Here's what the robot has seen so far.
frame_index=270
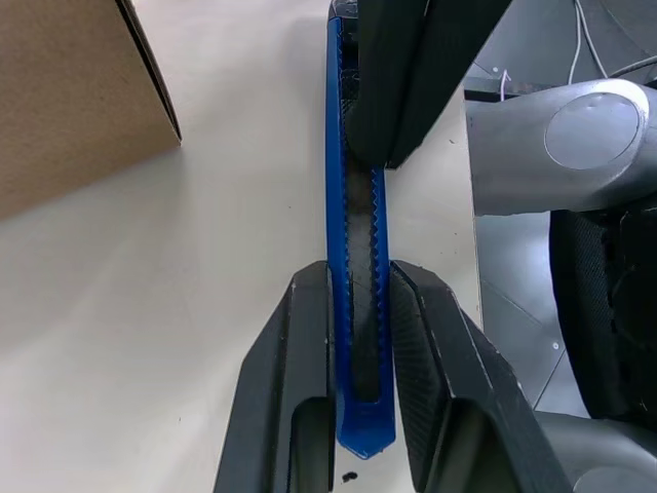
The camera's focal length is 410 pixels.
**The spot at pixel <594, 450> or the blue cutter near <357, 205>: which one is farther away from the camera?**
The spot at pixel <594, 450>.

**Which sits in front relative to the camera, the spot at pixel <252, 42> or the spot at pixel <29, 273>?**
The spot at pixel <29, 273>.

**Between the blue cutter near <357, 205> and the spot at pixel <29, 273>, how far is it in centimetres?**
9.2cm.

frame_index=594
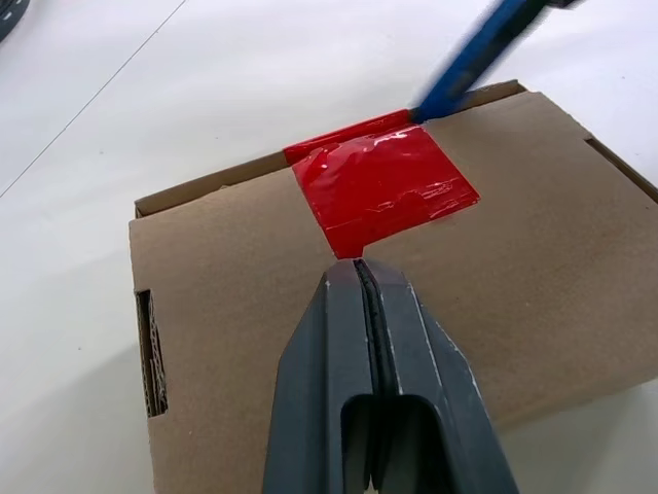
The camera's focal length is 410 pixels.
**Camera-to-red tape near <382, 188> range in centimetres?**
12.6cm.

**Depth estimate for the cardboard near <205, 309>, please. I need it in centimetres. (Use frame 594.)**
10.6cm.

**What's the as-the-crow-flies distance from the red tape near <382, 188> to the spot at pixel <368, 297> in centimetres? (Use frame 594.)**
5.7cm.

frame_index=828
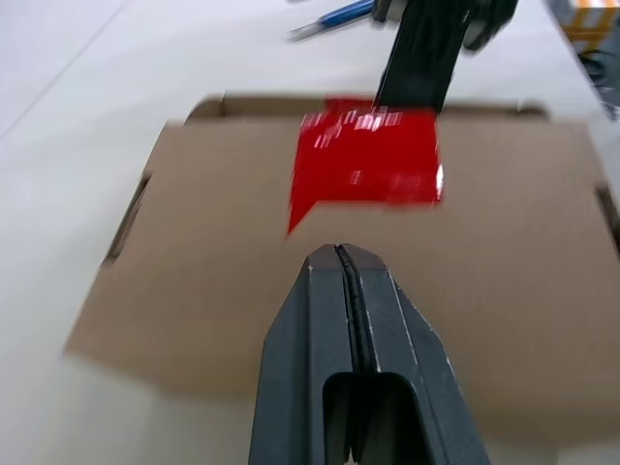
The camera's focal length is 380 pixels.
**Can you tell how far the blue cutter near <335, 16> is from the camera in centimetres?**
29.6cm.

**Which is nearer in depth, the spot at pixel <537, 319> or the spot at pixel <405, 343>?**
The spot at pixel <405, 343>.

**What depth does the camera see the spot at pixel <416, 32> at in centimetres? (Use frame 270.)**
7.8cm.

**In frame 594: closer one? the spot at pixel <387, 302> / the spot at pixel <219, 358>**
The spot at pixel <387, 302>.

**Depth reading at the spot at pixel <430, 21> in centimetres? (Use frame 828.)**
14.7cm.

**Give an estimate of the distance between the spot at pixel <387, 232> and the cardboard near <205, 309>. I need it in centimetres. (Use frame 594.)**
5.4cm.

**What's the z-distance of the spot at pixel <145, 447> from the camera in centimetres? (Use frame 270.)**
10.4cm.

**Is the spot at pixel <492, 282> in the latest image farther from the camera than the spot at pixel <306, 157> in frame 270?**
No.

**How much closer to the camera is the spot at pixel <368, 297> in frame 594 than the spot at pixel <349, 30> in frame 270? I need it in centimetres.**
3.9cm.

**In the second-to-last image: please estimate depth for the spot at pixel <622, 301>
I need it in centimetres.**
9.7cm.

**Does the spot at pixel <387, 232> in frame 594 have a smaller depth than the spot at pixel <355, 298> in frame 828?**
No.

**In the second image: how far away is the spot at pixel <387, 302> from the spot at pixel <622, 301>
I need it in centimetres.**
6.6cm.

